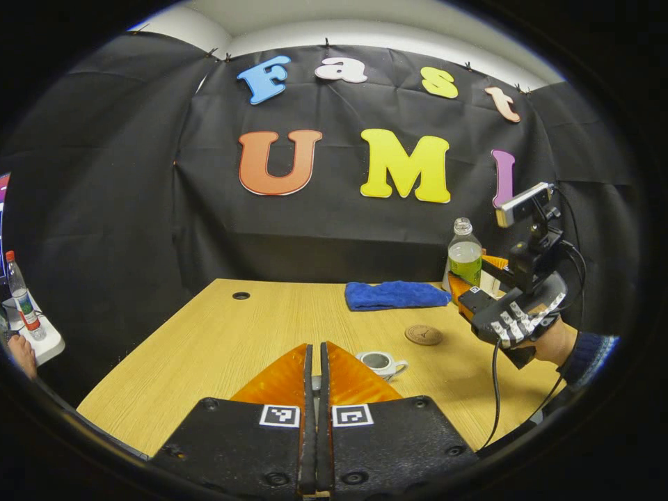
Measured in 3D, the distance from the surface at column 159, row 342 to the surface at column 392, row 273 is 732 millimetres.
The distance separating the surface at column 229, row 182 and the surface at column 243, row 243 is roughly 259 millimetres.
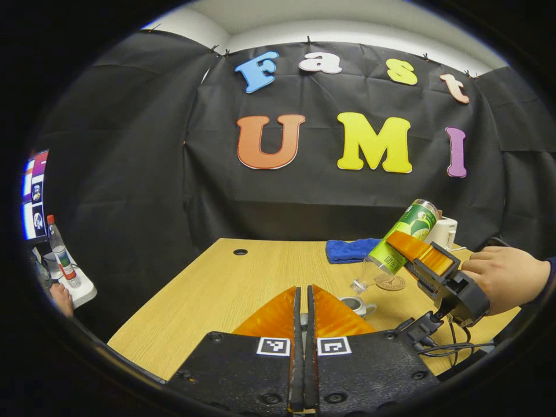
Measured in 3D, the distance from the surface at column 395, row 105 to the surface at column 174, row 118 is 1046 millimetres.
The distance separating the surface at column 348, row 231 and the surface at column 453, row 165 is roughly 646 millimetres.
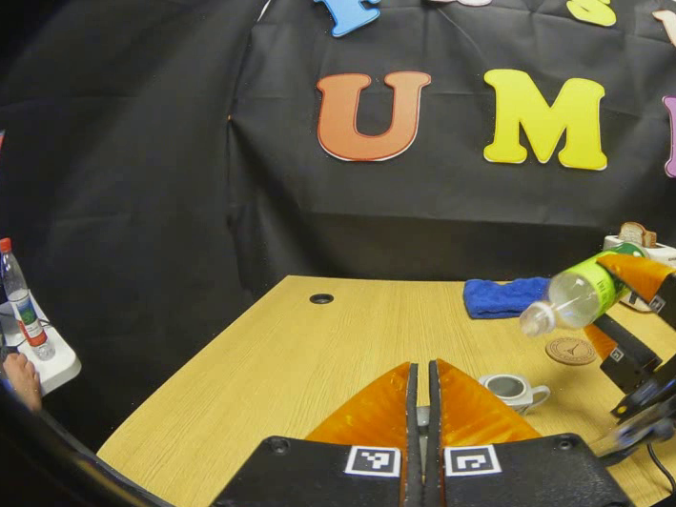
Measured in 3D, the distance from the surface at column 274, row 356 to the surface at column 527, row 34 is 1060 millimetres.
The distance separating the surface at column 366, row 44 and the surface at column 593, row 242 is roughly 902 millimetres.
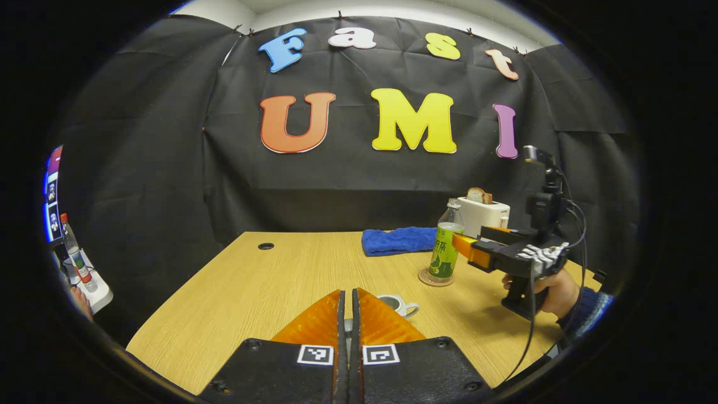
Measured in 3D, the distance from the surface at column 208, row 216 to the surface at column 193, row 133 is 407 millimetres.
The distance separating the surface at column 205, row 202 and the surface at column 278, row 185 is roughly 338 millimetres.
